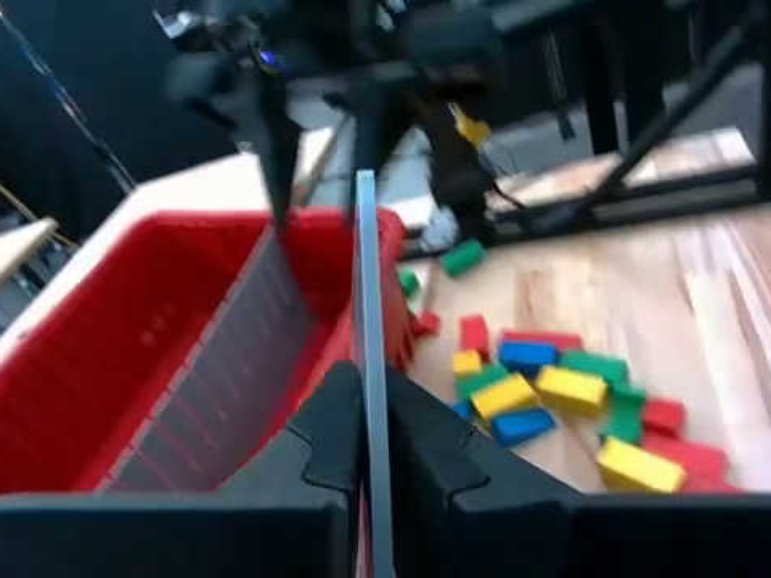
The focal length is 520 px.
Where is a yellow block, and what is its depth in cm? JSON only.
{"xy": [571, 390], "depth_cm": 52.8}
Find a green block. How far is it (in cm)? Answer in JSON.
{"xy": [463, 257], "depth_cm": 76.4}
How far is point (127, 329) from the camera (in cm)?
77.3
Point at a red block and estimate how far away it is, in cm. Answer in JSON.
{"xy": [662, 410], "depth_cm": 48.4}
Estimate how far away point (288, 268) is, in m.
0.71
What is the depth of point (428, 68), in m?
0.25
